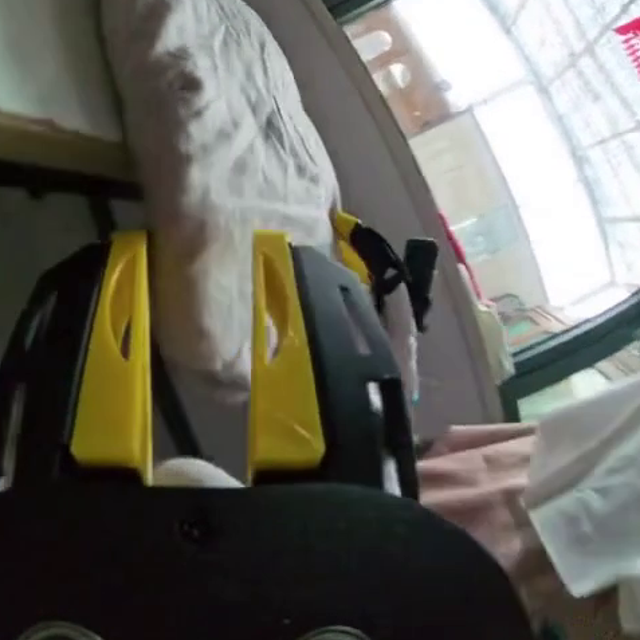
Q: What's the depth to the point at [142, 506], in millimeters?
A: The z-distance from the camera to the point at [142, 506] is 50 mm.
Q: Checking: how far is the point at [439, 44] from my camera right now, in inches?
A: The depth of the point at [439, 44] is 43.5 in.
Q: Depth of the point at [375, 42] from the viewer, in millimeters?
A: The estimated depth of the point at [375, 42] from the camera is 1140 mm.
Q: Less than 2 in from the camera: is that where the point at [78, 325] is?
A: No.
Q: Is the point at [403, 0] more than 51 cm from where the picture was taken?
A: Yes.
